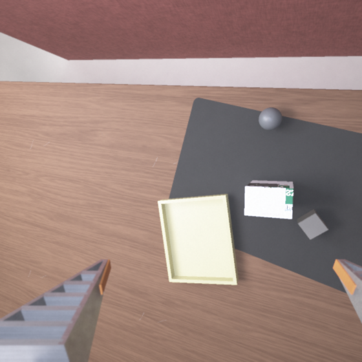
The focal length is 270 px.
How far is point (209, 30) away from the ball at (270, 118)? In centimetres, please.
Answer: Point (209, 30) and the ball at (270, 118) sit about 76.6 centimeters from each other.
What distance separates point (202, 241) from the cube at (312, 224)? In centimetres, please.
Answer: The real-world distance between point (202, 241) and the cube at (312, 224) is approximately 21.1 centimeters.
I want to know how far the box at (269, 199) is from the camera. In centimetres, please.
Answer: Looking through the camera, the box at (269, 199) is about 40.3 centimeters away.
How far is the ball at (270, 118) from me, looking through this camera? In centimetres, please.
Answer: Measured from the camera, the ball at (270, 118) is 44.5 centimeters away.
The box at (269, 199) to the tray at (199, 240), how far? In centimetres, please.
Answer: Taking depth into account, the box at (269, 199) and the tray at (199, 240) are 20.2 centimeters apart.
